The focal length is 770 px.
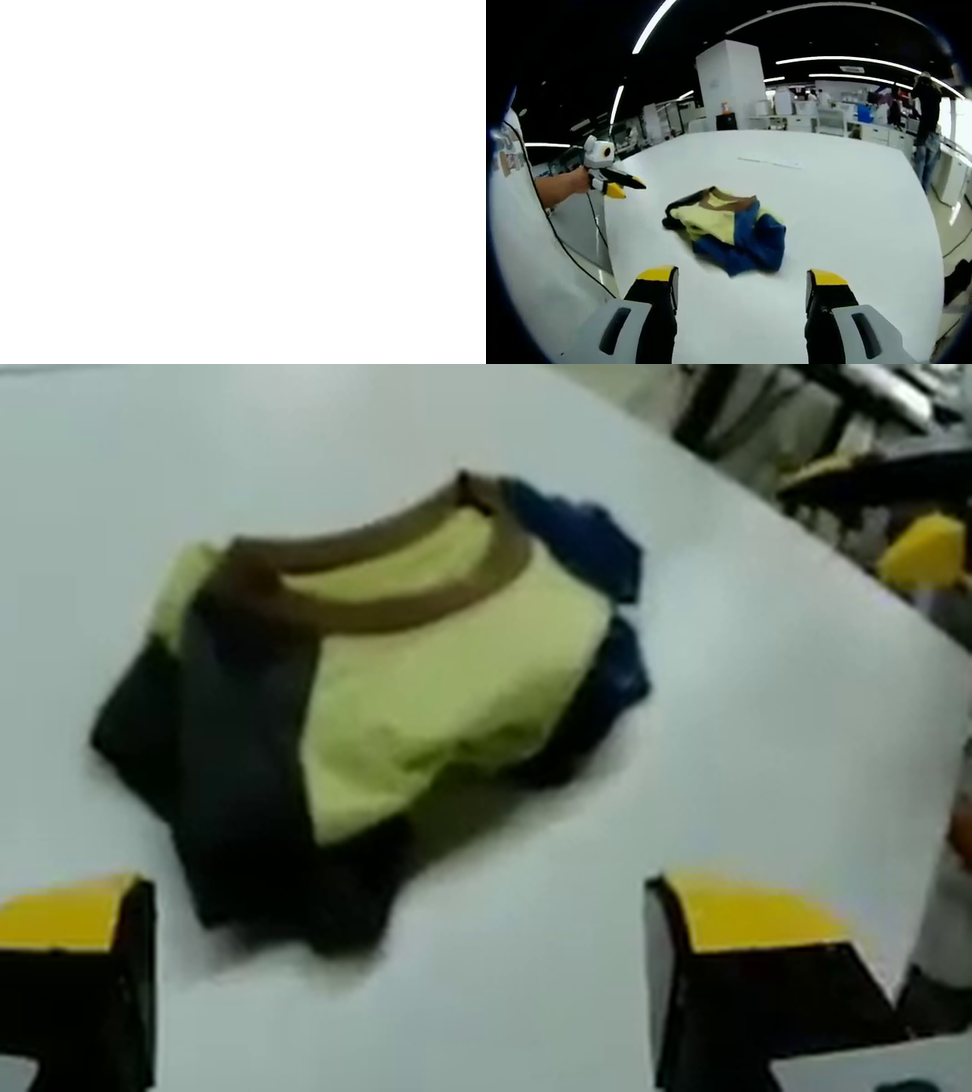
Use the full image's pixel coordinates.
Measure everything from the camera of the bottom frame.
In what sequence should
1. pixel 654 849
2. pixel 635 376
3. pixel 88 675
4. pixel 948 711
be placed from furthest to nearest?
1. pixel 635 376
2. pixel 948 711
3. pixel 654 849
4. pixel 88 675

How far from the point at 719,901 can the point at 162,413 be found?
0.421 metres

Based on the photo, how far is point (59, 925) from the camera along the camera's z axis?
91 millimetres

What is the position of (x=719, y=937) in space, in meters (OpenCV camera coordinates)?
(0.031, 0.029, 0.099)

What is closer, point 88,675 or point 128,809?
point 128,809

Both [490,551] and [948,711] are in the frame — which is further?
[948,711]

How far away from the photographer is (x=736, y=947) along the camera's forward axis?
0.097 m

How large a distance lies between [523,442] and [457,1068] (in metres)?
0.466

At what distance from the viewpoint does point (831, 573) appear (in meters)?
0.592

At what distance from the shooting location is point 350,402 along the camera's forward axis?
1.636 feet

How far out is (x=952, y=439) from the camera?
1.164ft

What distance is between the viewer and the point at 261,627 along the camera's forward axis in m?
0.250

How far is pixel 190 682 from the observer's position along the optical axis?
229mm

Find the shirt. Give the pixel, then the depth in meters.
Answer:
(369, 685), 0.253 meters

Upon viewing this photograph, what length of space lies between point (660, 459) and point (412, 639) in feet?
1.491

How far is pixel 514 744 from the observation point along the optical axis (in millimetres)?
275

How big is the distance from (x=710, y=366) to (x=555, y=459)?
1.343ft

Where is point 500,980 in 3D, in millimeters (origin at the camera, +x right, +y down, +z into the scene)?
(6, 80, 235)
